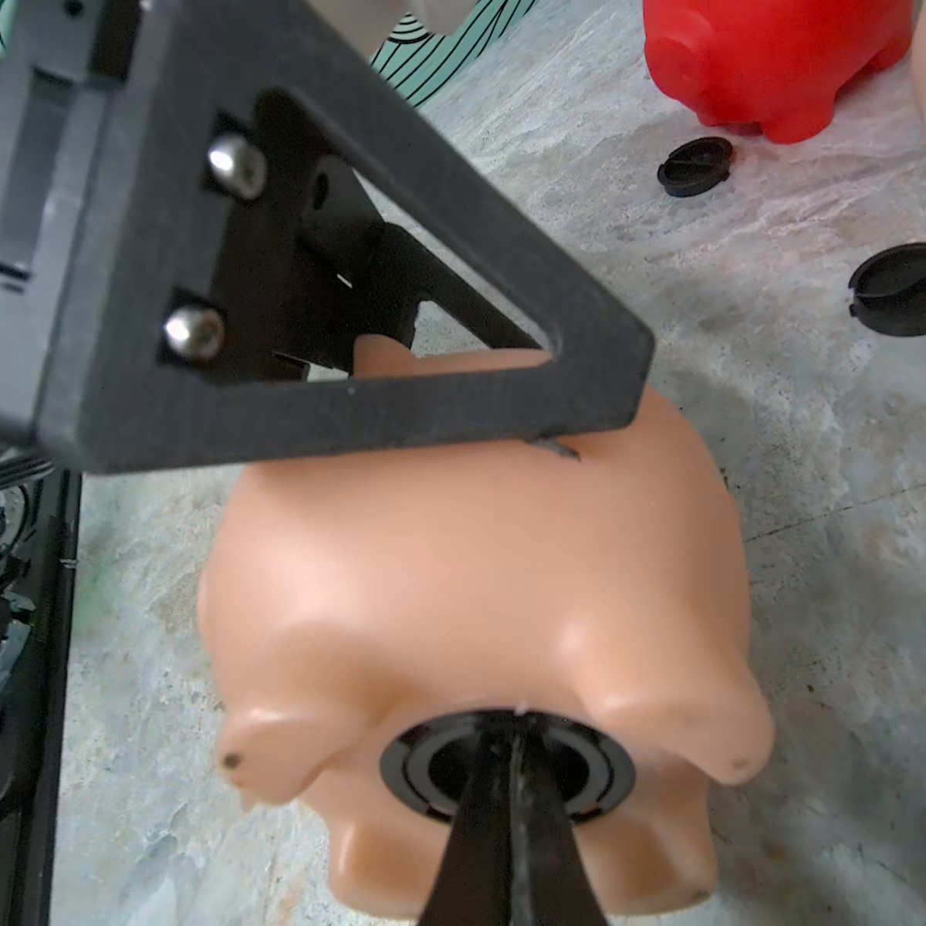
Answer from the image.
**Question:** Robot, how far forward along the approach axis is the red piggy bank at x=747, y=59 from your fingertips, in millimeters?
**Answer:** 187

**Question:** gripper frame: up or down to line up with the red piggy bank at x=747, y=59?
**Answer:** up

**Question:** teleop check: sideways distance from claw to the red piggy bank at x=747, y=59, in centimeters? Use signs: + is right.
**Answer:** 9.5

